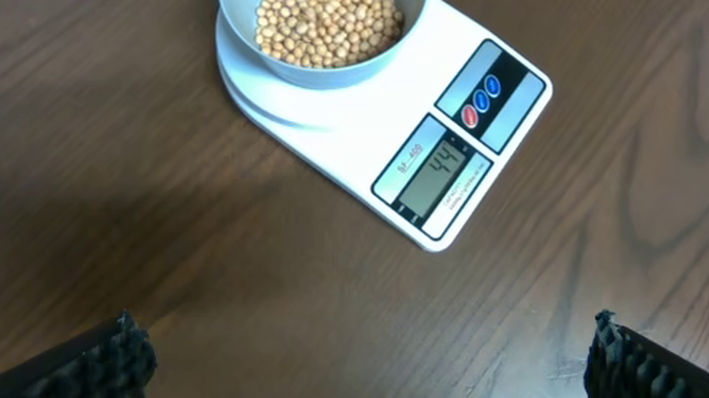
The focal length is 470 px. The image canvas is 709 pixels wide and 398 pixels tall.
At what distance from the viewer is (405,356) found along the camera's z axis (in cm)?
29.2

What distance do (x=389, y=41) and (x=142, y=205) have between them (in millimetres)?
193

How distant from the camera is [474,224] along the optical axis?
1.030 feet

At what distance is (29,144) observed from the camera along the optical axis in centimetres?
32.4

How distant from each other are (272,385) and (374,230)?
0.114 meters

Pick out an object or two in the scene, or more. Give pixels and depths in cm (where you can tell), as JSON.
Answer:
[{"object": "bowl", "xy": [327, 69]}, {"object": "scale", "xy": [340, 142], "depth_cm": 30.3}, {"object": "beans", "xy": [328, 13], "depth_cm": 29.7}]

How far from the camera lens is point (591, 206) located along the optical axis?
318 millimetres

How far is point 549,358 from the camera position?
0.293m

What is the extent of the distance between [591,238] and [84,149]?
0.350 meters

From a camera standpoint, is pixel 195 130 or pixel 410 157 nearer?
pixel 410 157

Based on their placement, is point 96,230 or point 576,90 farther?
point 576,90

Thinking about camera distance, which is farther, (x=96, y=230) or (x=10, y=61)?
(x=10, y=61)

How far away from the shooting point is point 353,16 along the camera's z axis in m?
0.294

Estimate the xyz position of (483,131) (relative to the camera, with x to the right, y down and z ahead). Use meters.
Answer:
(0.087, -0.045, 0.312)

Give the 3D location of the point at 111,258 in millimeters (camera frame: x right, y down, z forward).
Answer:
(-155, 38, 305)

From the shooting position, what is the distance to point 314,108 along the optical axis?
0.965 feet

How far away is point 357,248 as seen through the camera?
30.9 centimetres

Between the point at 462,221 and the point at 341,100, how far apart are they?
109 mm
